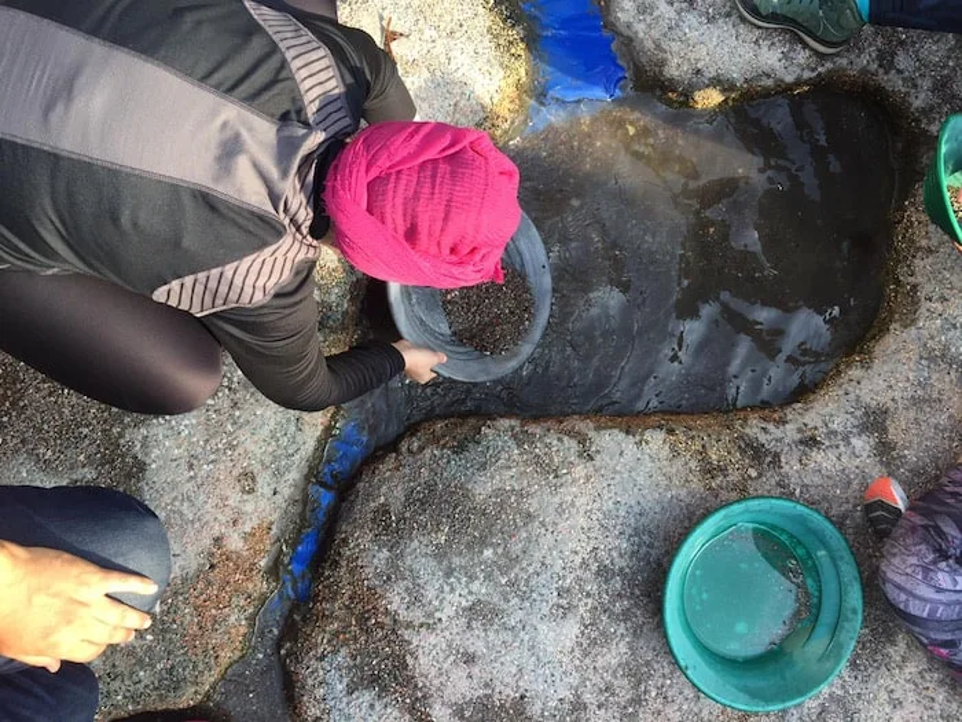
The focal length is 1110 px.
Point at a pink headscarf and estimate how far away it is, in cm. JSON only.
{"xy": [423, 204], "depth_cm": 126.0}
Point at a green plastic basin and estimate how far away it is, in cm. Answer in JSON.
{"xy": [762, 604], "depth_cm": 188.0}
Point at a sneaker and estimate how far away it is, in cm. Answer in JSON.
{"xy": [884, 505], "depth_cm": 185.2}
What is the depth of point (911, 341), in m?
1.95
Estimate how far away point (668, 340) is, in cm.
200.3
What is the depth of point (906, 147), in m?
2.02
